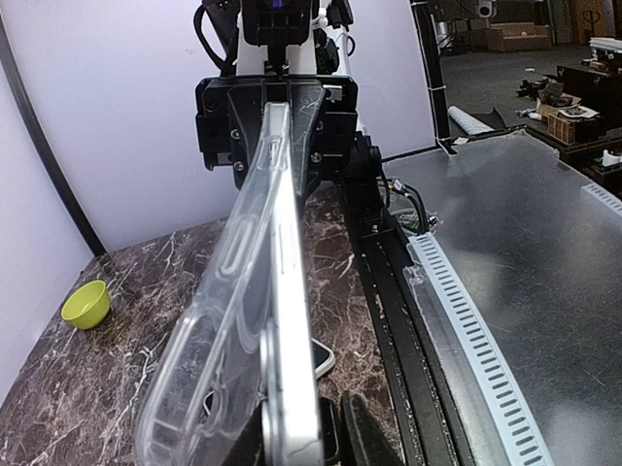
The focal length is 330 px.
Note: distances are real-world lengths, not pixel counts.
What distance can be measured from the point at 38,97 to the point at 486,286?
3.563ft

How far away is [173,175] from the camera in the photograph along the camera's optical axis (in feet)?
2.623

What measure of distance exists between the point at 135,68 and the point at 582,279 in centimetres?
93.3

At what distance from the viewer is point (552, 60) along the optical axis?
3.968m

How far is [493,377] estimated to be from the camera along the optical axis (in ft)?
0.915

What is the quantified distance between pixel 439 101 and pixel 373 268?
0.477 metres

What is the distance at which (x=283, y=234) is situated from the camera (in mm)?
80

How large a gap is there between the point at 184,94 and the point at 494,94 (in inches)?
158.83

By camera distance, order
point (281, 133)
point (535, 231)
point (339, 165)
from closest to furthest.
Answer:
point (281, 133)
point (339, 165)
point (535, 231)

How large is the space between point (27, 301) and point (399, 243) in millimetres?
820

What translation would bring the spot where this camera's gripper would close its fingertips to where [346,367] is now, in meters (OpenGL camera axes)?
(0.046, -0.095, -0.259)

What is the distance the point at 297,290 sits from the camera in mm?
71

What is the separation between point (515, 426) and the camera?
22.7 centimetres

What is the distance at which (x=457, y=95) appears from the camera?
11.917 feet

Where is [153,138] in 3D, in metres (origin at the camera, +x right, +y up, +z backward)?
(-0.370, 0.237, -0.745)

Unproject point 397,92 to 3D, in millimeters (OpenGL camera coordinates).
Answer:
(219, 330, -709)

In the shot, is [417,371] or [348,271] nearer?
[417,371]

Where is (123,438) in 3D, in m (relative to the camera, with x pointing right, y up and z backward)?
(-0.227, -0.258, -0.325)

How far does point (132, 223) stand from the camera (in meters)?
0.873

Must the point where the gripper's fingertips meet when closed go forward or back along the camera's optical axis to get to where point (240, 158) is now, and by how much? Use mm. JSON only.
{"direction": "forward", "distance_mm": 98}

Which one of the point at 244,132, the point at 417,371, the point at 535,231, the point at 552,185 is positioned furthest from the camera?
the point at 552,185

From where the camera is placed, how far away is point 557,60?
155.04 inches

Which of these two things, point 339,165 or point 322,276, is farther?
point 322,276

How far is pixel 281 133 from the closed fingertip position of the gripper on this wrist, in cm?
9.4

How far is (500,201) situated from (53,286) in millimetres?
1024

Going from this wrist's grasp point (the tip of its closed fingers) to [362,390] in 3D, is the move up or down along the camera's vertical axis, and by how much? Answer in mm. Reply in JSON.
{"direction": "down", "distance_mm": 110}

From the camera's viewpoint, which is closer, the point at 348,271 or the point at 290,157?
the point at 290,157
